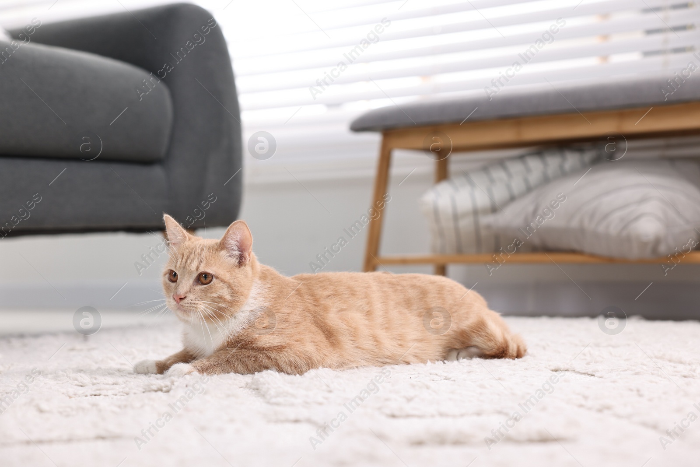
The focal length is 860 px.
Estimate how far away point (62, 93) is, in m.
1.141
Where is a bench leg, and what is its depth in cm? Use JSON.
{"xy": [375, 204], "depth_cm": 151.5}
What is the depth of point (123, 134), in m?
1.201
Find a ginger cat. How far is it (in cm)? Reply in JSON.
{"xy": [313, 315], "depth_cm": 90.3}
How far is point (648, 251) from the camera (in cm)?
123.4
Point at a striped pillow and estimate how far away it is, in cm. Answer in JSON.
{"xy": [491, 195], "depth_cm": 145.3}
